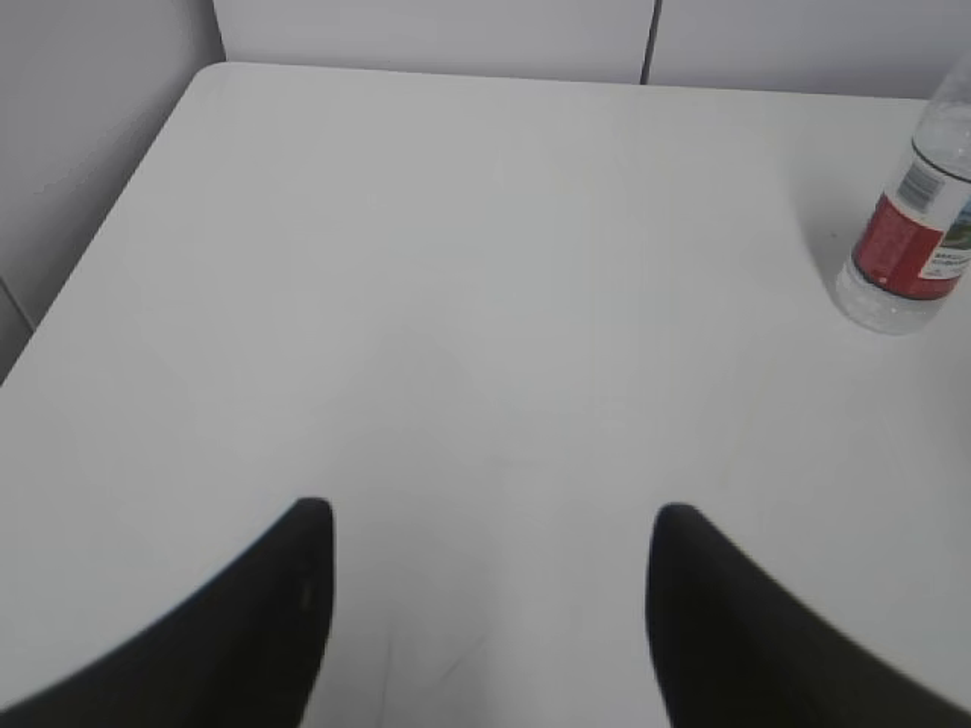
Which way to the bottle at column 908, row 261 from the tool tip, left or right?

right

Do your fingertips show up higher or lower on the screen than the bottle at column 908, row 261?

lower

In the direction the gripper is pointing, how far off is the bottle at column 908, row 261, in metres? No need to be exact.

approx. 0.28 metres

